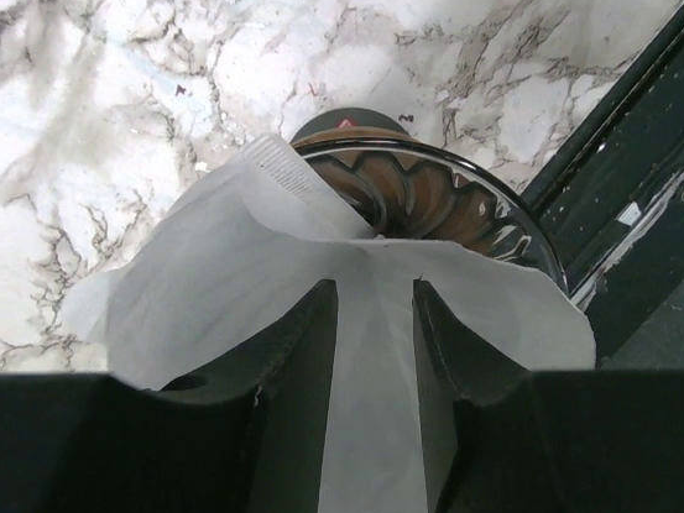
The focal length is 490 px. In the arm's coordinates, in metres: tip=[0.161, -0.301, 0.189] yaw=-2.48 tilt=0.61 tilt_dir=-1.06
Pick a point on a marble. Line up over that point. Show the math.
Marble: pixel (158, 46)
Where the gripper would land: (360, 186)
Gap right in the picture: about -0.115 m
Gap up in the picture: about 0.087 m
Picture right, in the arm's axes = (cos(yaw), sin(yaw)) = (cos(-2.48), sin(-2.48)) = (-0.789, -0.614)
Picture up, in the arm's axes = (-sin(yaw), cos(yaw)) = (0.614, -0.789)
Move = gap right * picture right + gap up * picture up = -0.115 * (-0.789, -0.614) + 0.087 * (0.614, -0.789) = (0.144, 0.002) m
Goal = tip + move = (0.161, -0.301) + (0.144, 0.002) = (0.305, -0.299) m
Length of the move = sqrt(0.144^2 + 0.002^2) = 0.144 m
Lined up before the move (within 0.02 m)? 0.144 >= 0.02, so no
